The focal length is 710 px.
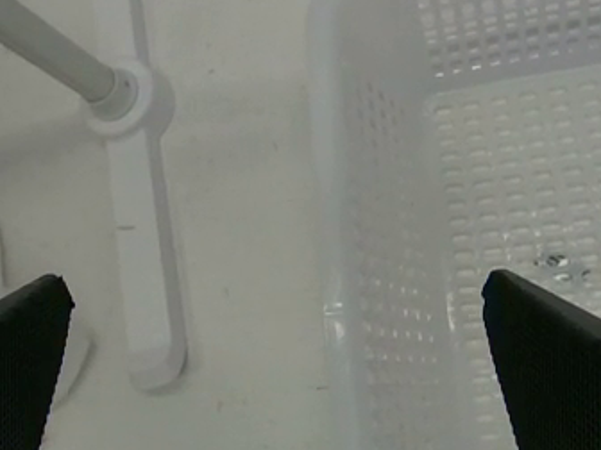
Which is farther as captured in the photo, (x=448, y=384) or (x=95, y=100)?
(x=95, y=100)

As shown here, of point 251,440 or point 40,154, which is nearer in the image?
point 251,440

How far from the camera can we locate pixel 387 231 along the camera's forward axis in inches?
13.45

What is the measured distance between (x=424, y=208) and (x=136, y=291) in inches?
6.91

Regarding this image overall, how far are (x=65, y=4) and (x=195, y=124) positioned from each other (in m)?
0.157

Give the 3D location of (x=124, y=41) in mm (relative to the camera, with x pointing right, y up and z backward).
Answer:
(-119, 124, -466)

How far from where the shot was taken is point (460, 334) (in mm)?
378

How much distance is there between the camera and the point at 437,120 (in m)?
0.405

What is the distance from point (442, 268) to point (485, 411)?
0.251 ft

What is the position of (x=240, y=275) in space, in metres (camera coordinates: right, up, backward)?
(-0.036, -0.030, -0.422)

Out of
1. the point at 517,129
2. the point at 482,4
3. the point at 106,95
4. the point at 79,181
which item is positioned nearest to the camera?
the point at 482,4

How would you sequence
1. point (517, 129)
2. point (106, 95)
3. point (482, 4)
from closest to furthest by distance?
point (482, 4), point (517, 129), point (106, 95)

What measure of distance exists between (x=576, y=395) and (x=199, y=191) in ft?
1.169

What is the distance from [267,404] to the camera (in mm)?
400

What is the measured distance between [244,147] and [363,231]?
0.488ft

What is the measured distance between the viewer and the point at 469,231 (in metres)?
0.387

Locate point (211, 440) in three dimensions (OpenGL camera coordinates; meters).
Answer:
(-0.051, -0.122, -0.405)

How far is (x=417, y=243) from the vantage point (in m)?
0.372

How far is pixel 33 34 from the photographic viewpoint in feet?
1.182

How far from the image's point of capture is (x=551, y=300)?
125 mm

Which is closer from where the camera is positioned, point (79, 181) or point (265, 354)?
point (265, 354)

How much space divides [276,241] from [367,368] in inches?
5.55

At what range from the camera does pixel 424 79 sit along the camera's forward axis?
39.3 centimetres
